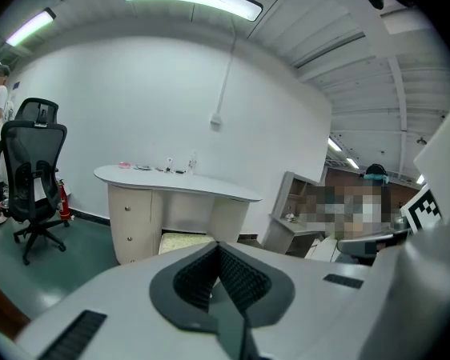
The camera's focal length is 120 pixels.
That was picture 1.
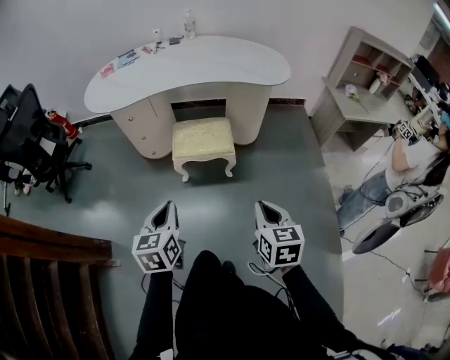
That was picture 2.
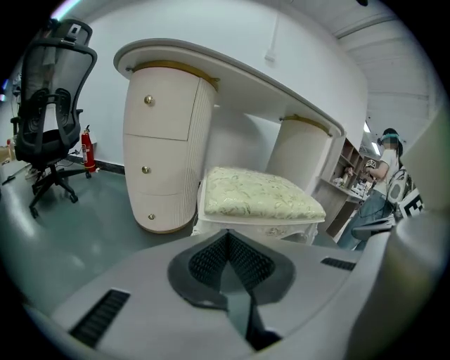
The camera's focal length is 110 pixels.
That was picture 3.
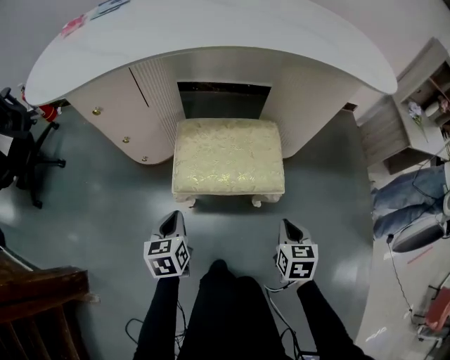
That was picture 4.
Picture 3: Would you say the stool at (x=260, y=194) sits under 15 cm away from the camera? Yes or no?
no
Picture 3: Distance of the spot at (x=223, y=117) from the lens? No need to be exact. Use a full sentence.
The camera sees the spot at (x=223, y=117) at a depth of 70 cm.
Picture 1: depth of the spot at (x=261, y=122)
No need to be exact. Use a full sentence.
Relative to the camera, the spot at (x=261, y=122) sits at a depth of 128 cm.
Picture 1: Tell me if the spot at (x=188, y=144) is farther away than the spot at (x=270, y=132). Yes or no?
no
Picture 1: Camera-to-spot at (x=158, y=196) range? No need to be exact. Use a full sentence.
The spot at (x=158, y=196) sits 67 cm from the camera.
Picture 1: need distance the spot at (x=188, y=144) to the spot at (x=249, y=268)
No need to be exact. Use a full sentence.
The segment joining the spot at (x=188, y=144) and the spot at (x=249, y=268) has a length of 113 cm.
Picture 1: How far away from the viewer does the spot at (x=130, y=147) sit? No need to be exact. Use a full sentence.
Looking through the camera, the spot at (x=130, y=147) is about 88 cm away.
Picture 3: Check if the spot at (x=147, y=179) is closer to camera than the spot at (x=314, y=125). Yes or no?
yes
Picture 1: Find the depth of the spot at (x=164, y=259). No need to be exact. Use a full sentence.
The distance from the camera to the spot at (x=164, y=259) is 7 cm.
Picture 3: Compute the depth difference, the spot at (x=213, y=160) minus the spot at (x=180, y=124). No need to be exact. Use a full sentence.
The additional distance from the camera to the spot at (x=213, y=160), beyond the spot at (x=180, y=124), is 54 cm.
